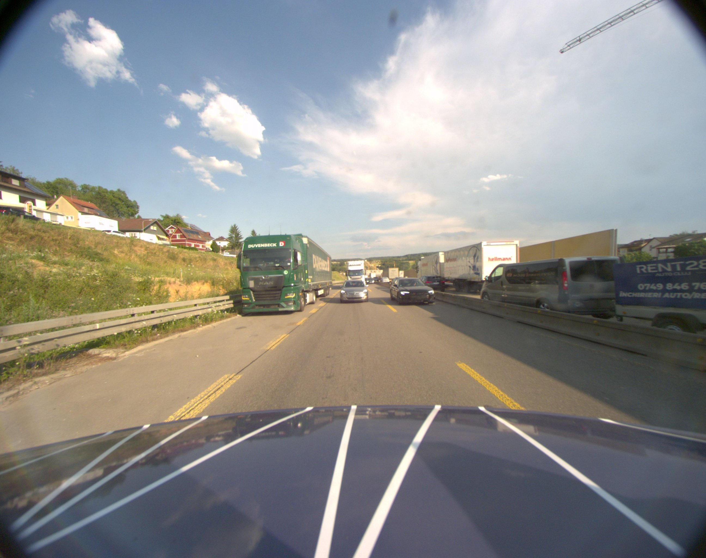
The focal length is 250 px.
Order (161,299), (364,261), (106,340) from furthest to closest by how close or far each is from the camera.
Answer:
(364,261) → (161,299) → (106,340)

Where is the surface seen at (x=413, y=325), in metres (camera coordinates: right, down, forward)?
(1.98, 1.46, 8.31)

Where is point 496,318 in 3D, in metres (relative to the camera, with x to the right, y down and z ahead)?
(4.93, 1.26, 8.62)

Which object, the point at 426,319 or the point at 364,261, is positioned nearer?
the point at 426,319

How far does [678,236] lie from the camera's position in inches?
3114

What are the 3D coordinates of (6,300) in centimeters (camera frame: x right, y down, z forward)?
(-969, 53, 691)

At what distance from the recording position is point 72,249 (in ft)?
75.2

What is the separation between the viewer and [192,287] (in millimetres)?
17937

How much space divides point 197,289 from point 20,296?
36.5ft

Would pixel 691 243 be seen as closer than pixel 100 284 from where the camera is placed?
No

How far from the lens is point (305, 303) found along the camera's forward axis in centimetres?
1293

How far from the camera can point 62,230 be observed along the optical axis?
83.9ft

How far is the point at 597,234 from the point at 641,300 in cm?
1590

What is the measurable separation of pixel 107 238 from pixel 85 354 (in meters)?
39.1

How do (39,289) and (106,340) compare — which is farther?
(39,289)

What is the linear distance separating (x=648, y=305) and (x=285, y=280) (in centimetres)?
1061

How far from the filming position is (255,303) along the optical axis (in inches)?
416

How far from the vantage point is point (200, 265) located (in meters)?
48.3

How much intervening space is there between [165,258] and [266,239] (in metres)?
36.8

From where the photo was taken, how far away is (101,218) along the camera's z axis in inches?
2063

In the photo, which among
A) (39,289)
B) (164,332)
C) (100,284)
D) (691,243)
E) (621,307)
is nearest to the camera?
(621,307)

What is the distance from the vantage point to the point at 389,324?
8.72m

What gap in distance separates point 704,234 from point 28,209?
6171 inches
